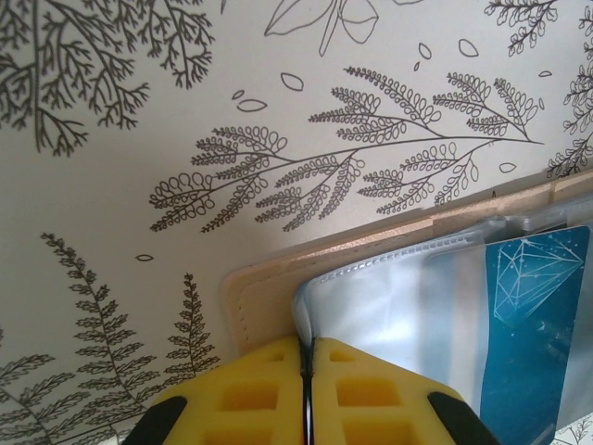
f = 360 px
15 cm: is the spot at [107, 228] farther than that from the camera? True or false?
false

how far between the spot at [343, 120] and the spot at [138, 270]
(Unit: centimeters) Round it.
6 cm

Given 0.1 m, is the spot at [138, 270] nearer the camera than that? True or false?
true

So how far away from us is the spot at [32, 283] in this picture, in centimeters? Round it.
7 cm

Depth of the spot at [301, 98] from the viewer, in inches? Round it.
3 in

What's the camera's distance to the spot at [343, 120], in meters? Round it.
0.08 m

